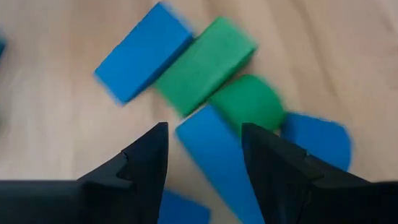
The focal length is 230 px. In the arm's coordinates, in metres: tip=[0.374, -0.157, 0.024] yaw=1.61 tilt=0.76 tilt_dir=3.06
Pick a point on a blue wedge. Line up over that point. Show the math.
Blue wedge: pixel (221, 155)
Spot straight below the gripper: (199, 143)
Error right in the picture ≈ 0.012 m
Error up in the picture ≈ -0.006 m
Picture right, in the arm's axes = (cos(yaw), sin(yaw)) = (cos(1.61), sin(1.61)) = (-0.039, 0.999)
Picture up, in the arm's axes = (-sin(yaw), cos(yaw)) = (-0.999, -0.039)
Move = error right · picture right + error up · picture up = 0.012 · (-0.039, 0.999) + (-0.006) · (-0.999, -0.039) = (0.006, 0.012) m
New position = tip + move = (0.374, -0.157) + (0.006, 0.012) = (0.380, -0.145) m
Distance to move = √(0.006² + 0.012²) = 0.013 m
Lined up before the move (within 0.02 m)? 0.013 < 0.02, so yes
